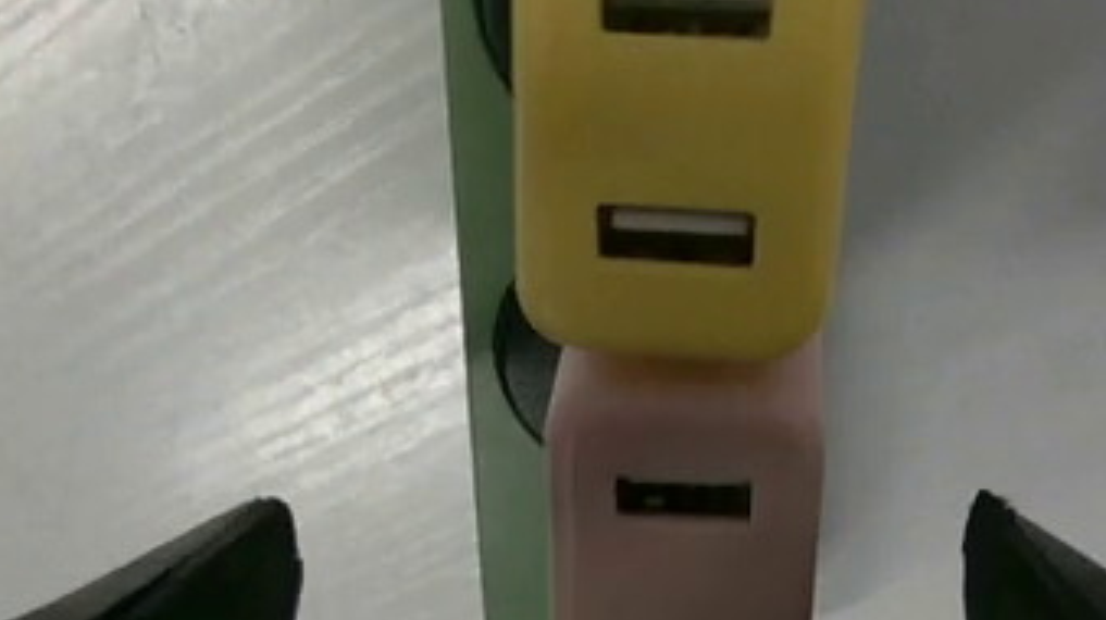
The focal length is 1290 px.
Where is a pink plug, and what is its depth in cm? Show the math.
Position in the image: (683, 465)
Endpoints: (553, 536), (817, 536)
Size in the image = 817 - 553 = 264 px
Actual size ≈ 2.4 cm
Depth = focal length × actual size / size in the image = 1290 × 2.4 / 264 = 11.7 cm
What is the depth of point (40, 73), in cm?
17.8
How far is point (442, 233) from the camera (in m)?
0.19
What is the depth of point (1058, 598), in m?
0.11
